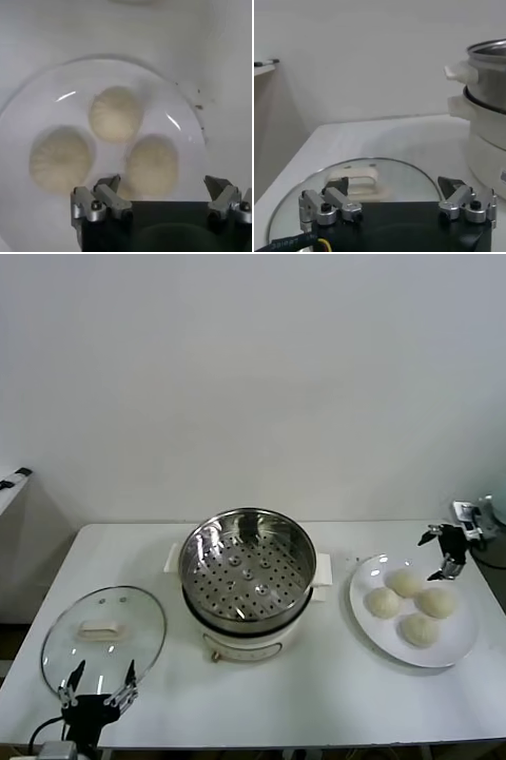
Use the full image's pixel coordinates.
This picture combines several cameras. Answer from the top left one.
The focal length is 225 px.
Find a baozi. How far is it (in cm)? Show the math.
Location: (114, 113)
Edge pixels: (99, 93), (131, 137)
Apparent size = √((131 − 99)² + (137 − 93)²) = 54 px
Physical size ≈ 8.1 cm
Distance from the camera = focal length × physical size / apparent size = 225 × 8.1 / 54 = 33.8 cm
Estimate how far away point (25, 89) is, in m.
0.294
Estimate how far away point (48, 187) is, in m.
0.302
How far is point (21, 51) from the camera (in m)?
0.322
